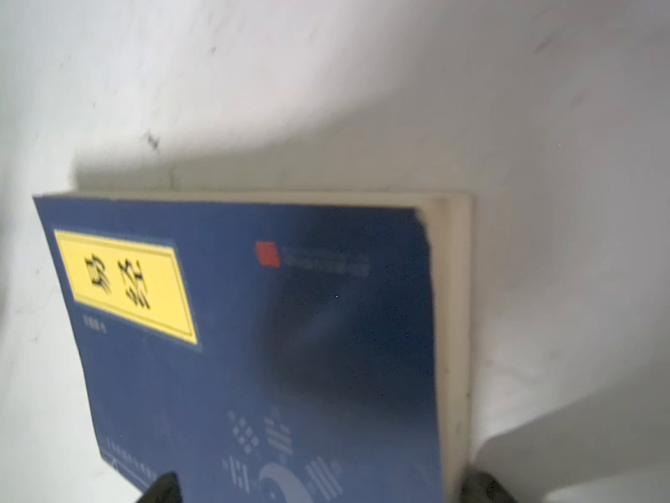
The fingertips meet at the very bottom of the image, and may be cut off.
Before grasping the yellow label seen at (126, 285), what lateral and vertical alignment move is needed, in centimetres? Number only. Count left and down as positive.
[6.5, -1.8]

Along the approach axis, how far is the yellow label seen at (126, 285) ahead of the jaws, in centimetres? Number only.
5.9

